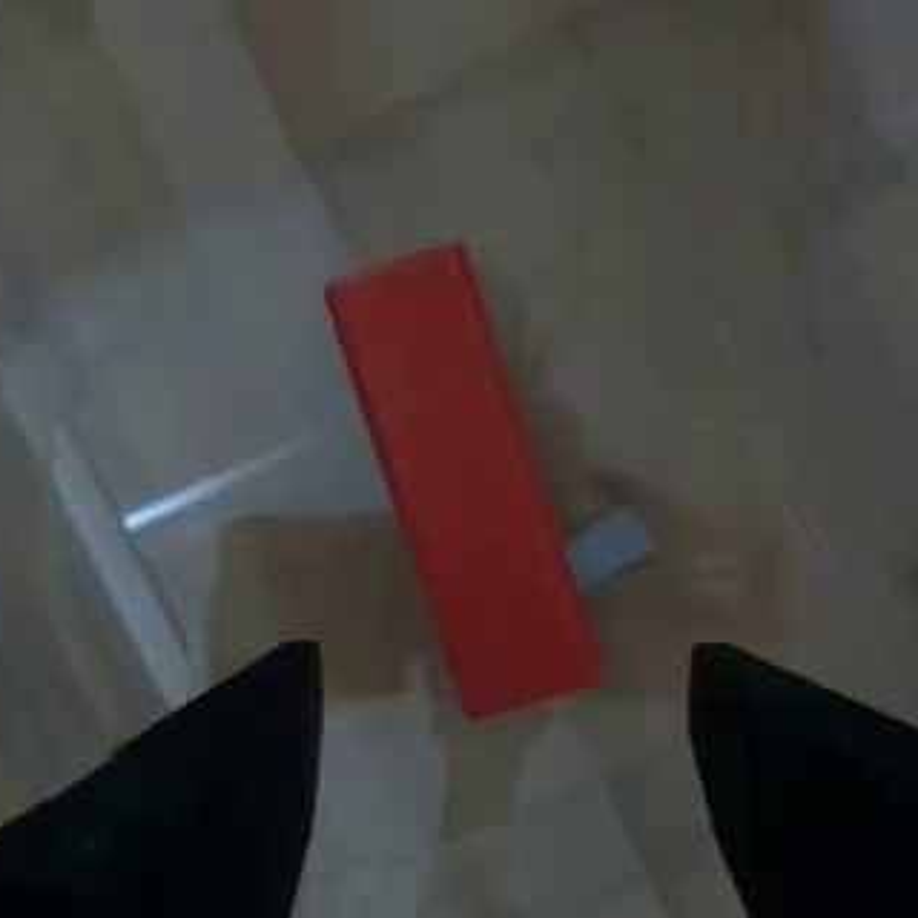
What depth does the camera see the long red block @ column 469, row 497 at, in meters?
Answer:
About 0.148 m
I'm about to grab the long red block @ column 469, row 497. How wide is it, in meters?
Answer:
About 0.023 m
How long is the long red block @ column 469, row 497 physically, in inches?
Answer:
About 2.9 in
